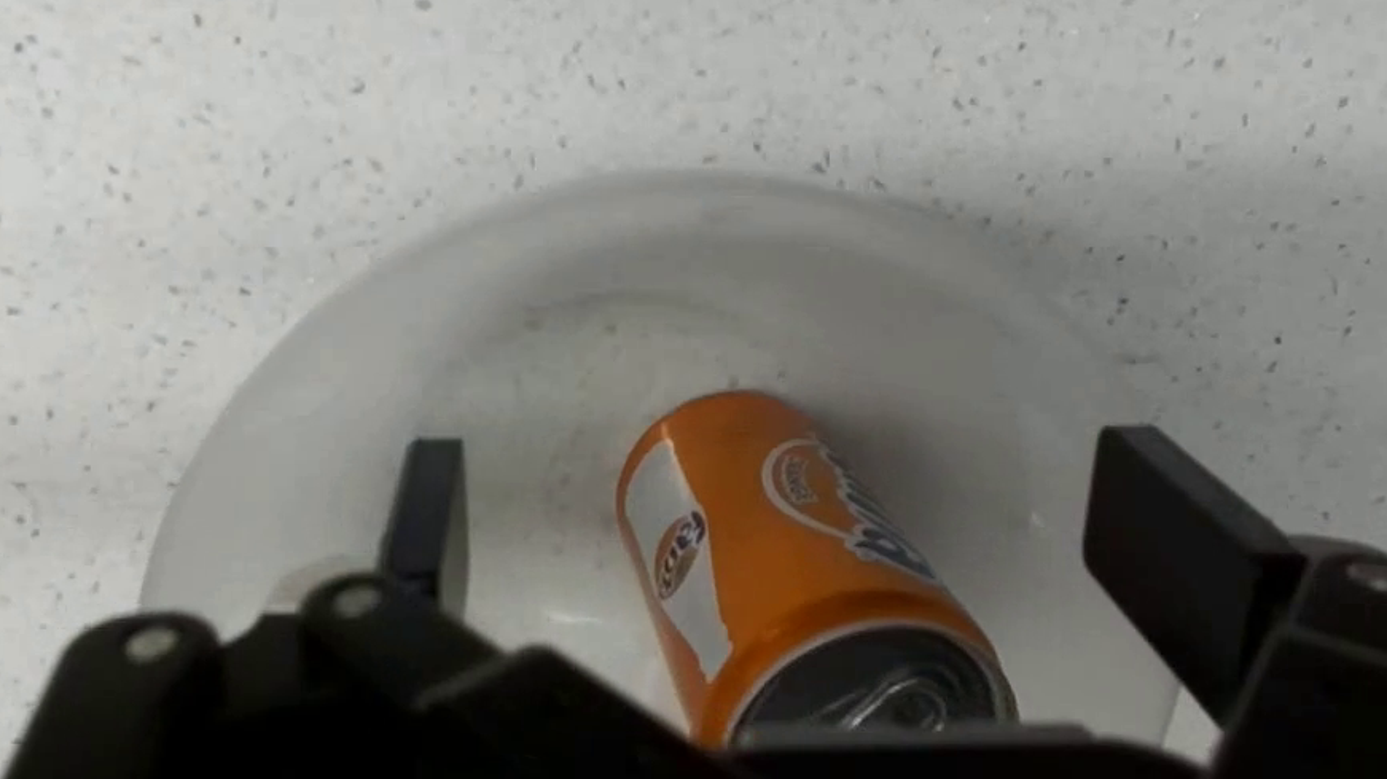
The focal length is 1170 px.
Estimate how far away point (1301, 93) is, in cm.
27.6
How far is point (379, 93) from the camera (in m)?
0.261
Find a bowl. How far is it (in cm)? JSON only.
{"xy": [711, 227], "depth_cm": 27.7}
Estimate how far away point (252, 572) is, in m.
0.294
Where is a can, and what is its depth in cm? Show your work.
Pixel: (773, 536)
Edges: (656, 629), (905, 541)
Apparent size = √((905 - 656)² + (629 - 541)²) = 264 px
True size ≈ 5.2 cm
Depth = focal length · true size / apparent size = 1170 · 5.2 / 264 = 23.0 cm
